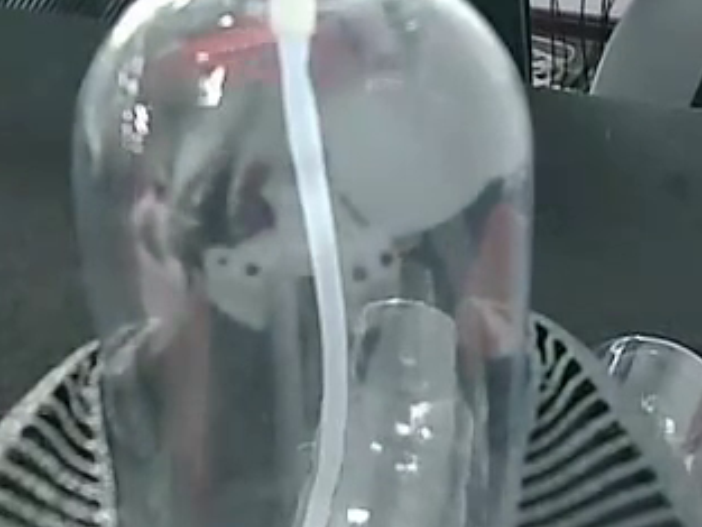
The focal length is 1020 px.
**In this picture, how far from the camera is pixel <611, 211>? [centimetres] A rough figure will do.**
47 centimetres

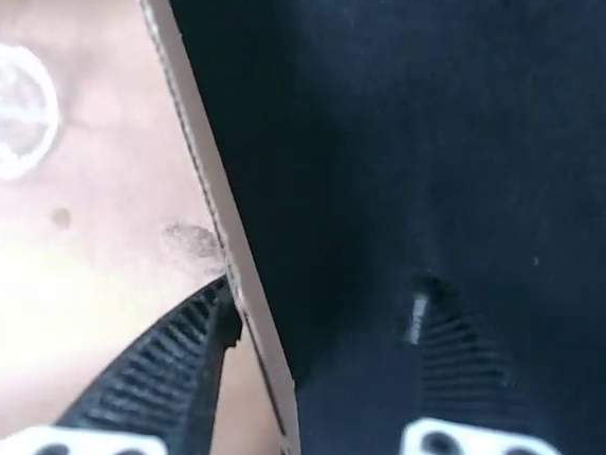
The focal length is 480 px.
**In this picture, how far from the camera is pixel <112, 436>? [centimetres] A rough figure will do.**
8 centimetres

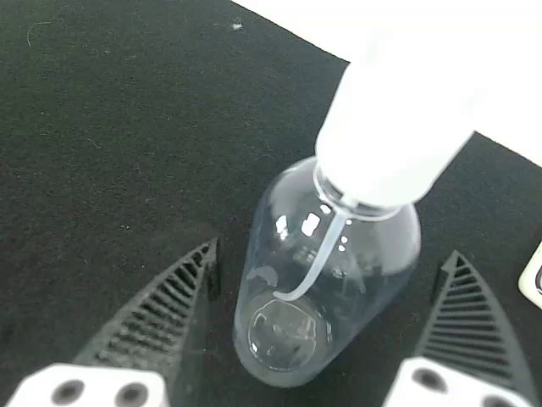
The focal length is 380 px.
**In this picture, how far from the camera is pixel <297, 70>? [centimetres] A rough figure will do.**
27 centimetres

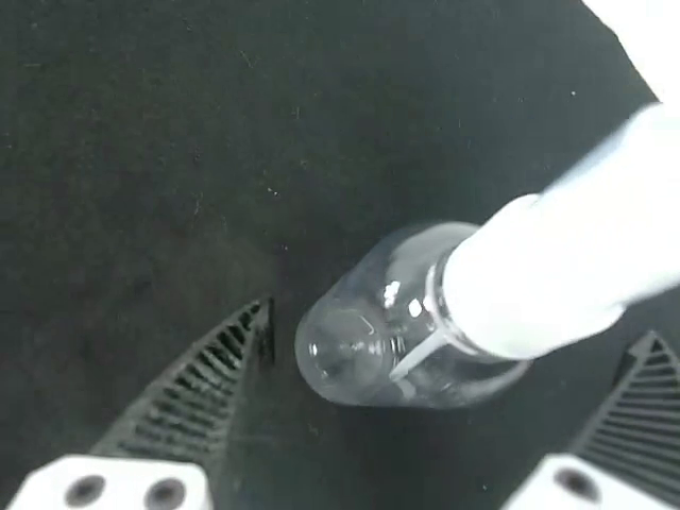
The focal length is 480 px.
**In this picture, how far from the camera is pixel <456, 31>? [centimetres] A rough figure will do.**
23 centimetres

